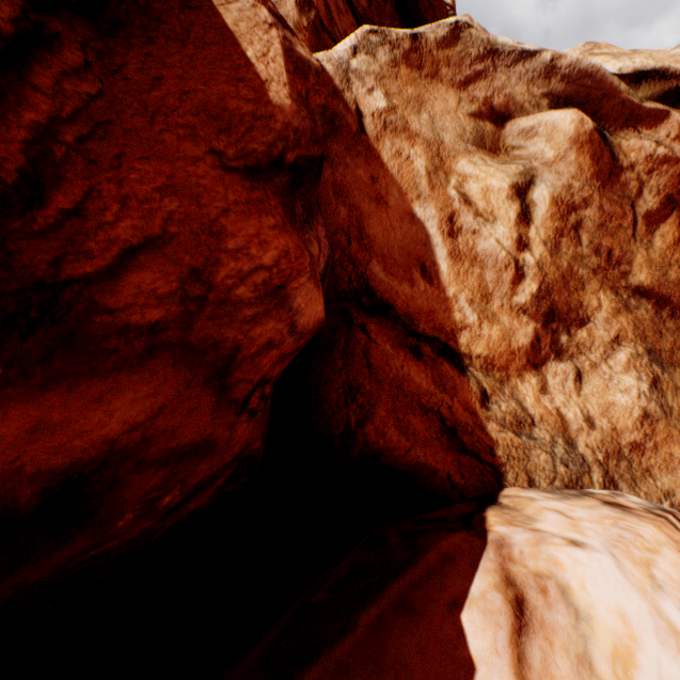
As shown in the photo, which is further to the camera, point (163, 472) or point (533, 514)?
point (533, 514)

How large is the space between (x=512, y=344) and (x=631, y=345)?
2494 millimetres

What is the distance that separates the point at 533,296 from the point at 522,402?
202 cm

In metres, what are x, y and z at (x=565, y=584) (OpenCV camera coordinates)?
(2.42, 2.63, 3.67)

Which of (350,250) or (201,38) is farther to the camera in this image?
(350,250)

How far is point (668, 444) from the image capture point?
21.6 feet

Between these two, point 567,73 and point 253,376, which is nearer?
point 253,376

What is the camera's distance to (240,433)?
3836 mm

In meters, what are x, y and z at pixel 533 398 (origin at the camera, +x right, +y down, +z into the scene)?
(3.70, 1.13, 6.55)

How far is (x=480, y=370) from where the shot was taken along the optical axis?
6.41 metres

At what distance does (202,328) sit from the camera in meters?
2.85

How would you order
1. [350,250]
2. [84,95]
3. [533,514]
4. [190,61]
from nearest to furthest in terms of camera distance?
[84,95] < [190,61] < [533,514] < [350,250]

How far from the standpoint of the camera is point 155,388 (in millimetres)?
2729

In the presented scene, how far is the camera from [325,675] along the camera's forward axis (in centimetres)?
314

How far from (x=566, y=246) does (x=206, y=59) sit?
258 inches

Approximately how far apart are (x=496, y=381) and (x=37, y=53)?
279 inches

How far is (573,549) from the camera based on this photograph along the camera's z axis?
4043 mm

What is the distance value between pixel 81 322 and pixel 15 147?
1139 mm

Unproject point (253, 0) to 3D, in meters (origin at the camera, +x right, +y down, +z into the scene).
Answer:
(-0.87, -3.42, 3.45)

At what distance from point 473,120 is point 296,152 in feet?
16.7

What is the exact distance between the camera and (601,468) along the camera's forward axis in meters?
6.44

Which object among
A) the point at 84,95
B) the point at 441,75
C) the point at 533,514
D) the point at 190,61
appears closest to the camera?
the point at 84,95

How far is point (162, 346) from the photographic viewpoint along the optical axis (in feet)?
8.85
